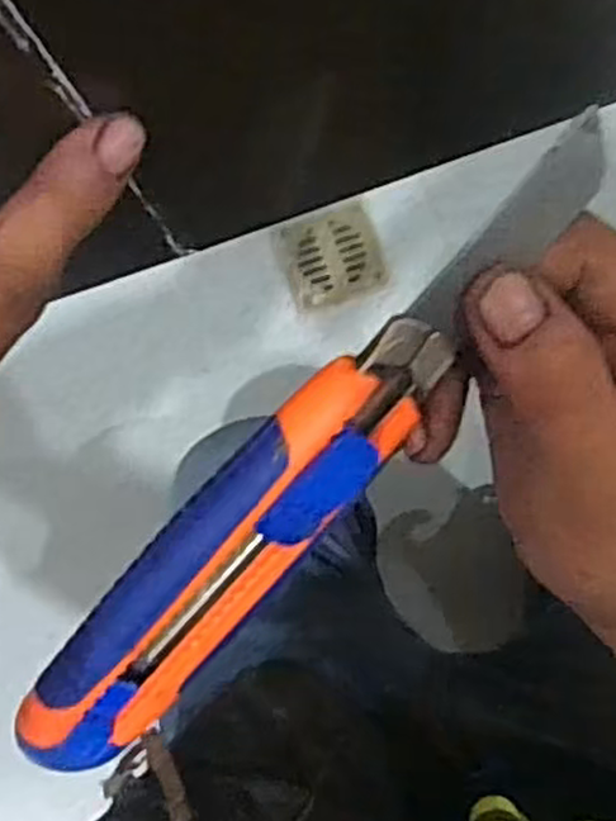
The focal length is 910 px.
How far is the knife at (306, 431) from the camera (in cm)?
21.5
